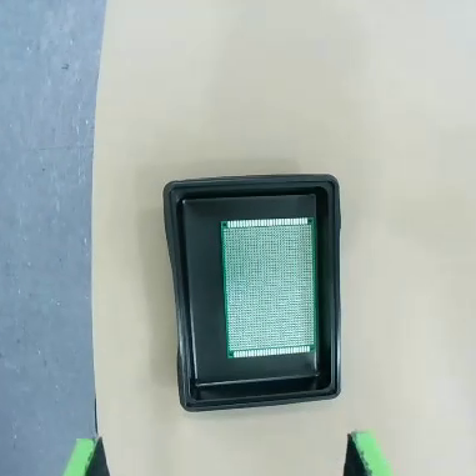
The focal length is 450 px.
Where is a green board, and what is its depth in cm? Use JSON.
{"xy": [269, 254], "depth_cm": 38.0}
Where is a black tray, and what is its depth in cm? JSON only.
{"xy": [246, 361], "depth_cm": 39.8}
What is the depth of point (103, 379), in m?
0.393
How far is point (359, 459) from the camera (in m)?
0.120
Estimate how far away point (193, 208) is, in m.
0.366
